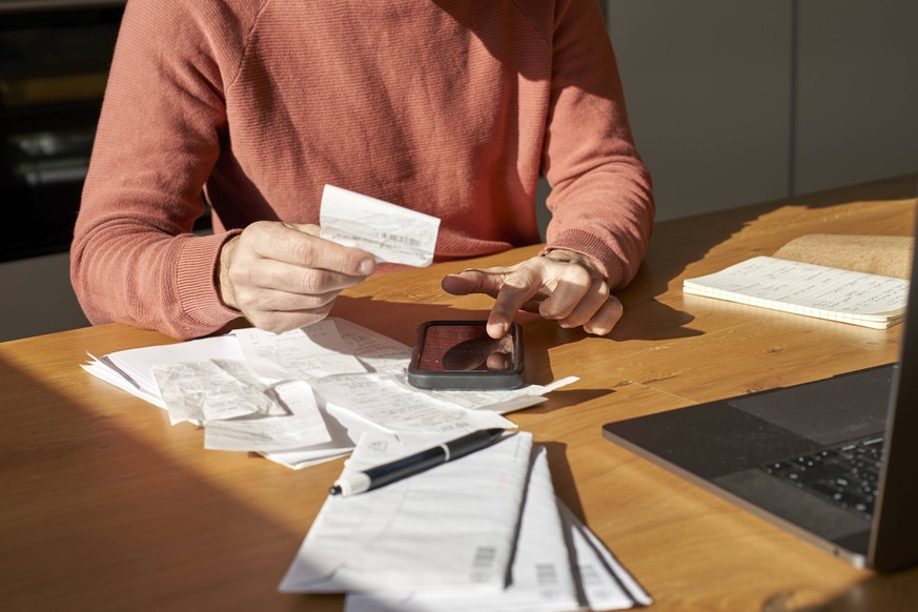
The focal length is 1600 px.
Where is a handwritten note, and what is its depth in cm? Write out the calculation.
Pixel: (809, 290)
Edge pixels: (685, 280), (905, 303)
Size in pixels = √((905 - 685)² + (303 - 280)²) = 221 px
Real size ≈ 20.5 cm
Depth = focal length · real size / size in pixels = 1600 · 20.5 / 221 = 148.4 cm
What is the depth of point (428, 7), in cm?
171.3
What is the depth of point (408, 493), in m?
1.051
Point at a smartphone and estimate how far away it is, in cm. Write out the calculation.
Pixel: (466, 357)
Edge pixels: (411, 355), (522, 359)
Size in pixels = √((522 - 411)² + (359 - 355)²) = 111 px
Real size ≈ 9.0 cm
Depth = focal length · real size / size in pixels = 1600 · 9.0 / 111 = 129.7 cm
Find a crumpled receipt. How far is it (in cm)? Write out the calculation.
Pixel: (378, 227)
Edge pixels: (321, 207), (434, 246)
Size in pixels = √((434 - 321)² + (246 - 207)²) = 120 px
Real size ≈ 9.4 cm
Depth = focal length · real size / size in pixels = 1600 · 9.4 / 120 = 125.3 cm
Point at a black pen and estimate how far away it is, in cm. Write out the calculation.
Pixel: (413, 464)
Edge pixels: (329, 491), (504, 430)
Size in pixels = √((504 - 329)² + (491 - 430)²) = 185 px
Real size ≈ 12.5 cm
Depth = focal length · real size / size in pixels = 1600 · 12.5 / 185 = 108.1 cm
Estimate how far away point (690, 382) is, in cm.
126.0
